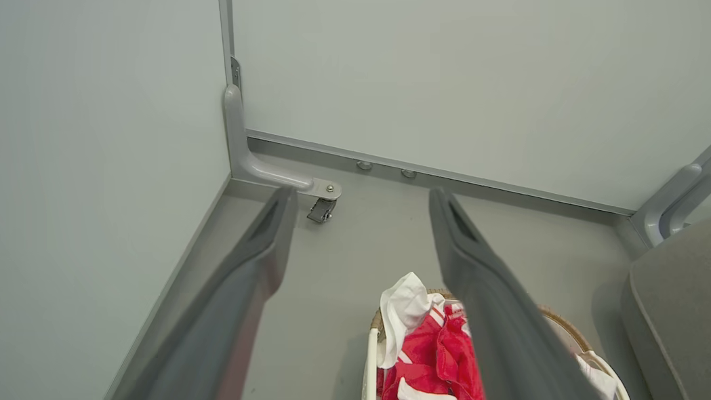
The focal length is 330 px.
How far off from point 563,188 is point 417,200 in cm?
33.3

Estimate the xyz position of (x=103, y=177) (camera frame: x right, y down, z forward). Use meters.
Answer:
(-0.227, -0.020, 0.293)

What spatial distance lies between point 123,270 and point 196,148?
0.603ft

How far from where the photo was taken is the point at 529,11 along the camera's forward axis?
496mm

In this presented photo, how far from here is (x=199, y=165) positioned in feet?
1.585

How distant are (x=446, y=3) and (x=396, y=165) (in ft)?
1.133

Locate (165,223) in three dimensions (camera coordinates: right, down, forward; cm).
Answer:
(-24.2, 2.9, 42.2)

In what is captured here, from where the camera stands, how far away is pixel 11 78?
18.8 cm

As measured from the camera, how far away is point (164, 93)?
0.353 metres

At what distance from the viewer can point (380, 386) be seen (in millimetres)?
406

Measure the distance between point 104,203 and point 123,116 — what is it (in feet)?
0.270

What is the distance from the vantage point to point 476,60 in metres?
0.559

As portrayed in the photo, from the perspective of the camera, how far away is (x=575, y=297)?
68.0cm

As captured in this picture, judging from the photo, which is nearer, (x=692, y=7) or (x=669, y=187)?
(x=692, y=7)

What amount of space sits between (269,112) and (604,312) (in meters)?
0.789

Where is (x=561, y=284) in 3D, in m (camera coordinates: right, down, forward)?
(0.430, 0.175, 0.694)

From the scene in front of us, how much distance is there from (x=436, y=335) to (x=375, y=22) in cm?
48.2

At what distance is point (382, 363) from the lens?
39.6 cm

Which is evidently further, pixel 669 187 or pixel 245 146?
pixel 669 187

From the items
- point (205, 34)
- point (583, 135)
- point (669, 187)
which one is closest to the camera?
point (205, 34)

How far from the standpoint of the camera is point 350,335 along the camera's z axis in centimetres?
54.6

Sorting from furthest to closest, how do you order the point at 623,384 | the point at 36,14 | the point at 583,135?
the point at 583,135 > the point at 623,384 > the point at 36,14

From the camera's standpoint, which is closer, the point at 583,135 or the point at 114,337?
the point at 114,337
